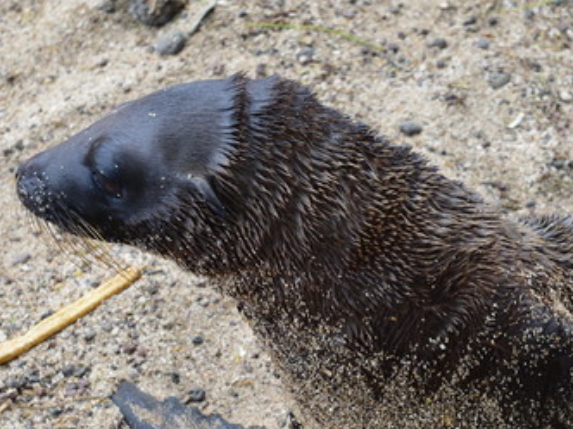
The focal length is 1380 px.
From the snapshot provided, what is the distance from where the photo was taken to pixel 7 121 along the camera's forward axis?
602 cm

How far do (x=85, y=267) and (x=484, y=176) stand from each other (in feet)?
5.16

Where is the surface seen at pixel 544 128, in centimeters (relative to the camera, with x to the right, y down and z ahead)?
(103, -35, 548)

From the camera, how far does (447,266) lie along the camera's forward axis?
12.5 ft

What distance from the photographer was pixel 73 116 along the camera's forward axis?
5891 mm

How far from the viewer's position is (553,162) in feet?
17.6

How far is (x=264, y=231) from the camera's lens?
3.86 meters

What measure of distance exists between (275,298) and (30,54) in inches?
107

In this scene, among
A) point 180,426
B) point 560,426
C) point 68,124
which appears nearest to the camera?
point 560,426

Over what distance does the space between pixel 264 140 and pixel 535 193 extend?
1769mm

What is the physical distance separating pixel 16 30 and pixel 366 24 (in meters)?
1.61

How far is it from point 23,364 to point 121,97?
130 centimetres

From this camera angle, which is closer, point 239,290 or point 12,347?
point 239,290

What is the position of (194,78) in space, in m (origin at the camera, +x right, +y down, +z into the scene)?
(-0.39, -0.58, 5.97)

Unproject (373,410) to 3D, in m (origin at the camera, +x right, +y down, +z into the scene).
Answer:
(0.25, 0.57, 3.98)

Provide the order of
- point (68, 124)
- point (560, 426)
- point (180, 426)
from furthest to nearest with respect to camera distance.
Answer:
point (68, 124) → point (180, 426) → point (560, 426)

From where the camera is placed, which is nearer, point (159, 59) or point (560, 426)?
point (560, 426)

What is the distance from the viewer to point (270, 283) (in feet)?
13.0

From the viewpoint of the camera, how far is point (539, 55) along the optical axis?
5.75 m

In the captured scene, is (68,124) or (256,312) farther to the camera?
(68,124)

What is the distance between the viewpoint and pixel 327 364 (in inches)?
157

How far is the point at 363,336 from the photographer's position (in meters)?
3.87

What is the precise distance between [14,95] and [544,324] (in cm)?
317
